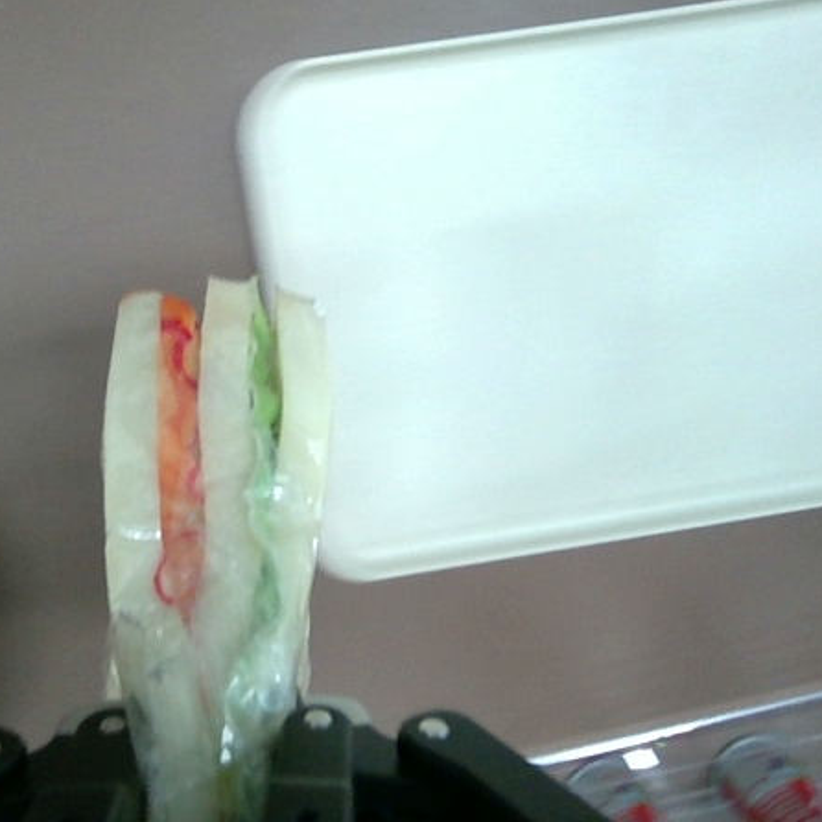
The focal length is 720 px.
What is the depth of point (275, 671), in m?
0.117
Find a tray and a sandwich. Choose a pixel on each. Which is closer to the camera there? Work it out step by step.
Tray: pixel (590, 288), depth ≈ 36.8 cm
Sandwich: pixel (214, 544), depth ≈ 12.5 cm
Compare the depths: 12.5 < 36.8
Closer: sandwich
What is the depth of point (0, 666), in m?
0.405
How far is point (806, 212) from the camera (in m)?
0.365
